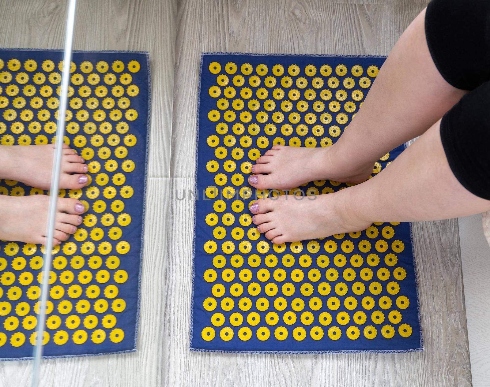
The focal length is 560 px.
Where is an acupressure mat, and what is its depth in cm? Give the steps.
Position in the image: (303, 271)
Opposite edges: (254, 56), (320, 351)
Span in the image = sqrt((320 - 254)**2 + (351 - 56)**2) = 302 px
Actual span ~ 60.0 cm
Distance from the camera = focal length * actual span / span in the image = 560 * 60.0 / 302 = 111.3 cm
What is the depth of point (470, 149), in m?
0.753
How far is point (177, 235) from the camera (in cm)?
113.2
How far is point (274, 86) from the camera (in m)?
1.193
